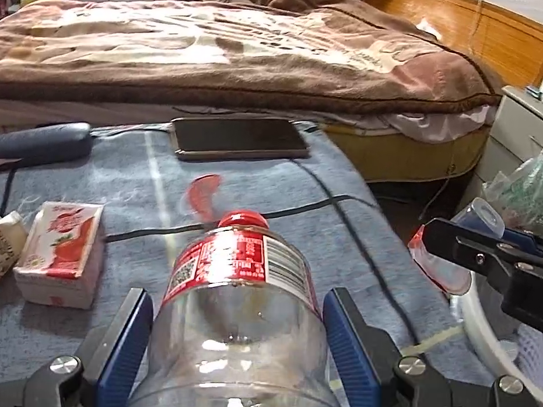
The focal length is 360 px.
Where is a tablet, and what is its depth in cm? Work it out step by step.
Location: (241, 137)
Opposite edges: (172, 140), (303, 138)
Apparent size = sqrt((303 - 172)^2 + (140 - 138)^2) = 131 px
Real size ≈ 15.9 cm
Distance = focal length * real size / apparent size = 360 * 15.9 / 131 = 43.7 cm
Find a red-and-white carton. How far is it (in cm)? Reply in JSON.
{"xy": [61, 260], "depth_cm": 21.5}
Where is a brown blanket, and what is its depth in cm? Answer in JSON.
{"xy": [213, 51], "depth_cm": 97.3}
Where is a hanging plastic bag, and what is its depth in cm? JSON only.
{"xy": [527, 185], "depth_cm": 71.9}
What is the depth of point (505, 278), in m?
0.105
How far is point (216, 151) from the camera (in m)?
0.388
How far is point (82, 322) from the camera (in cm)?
21.6
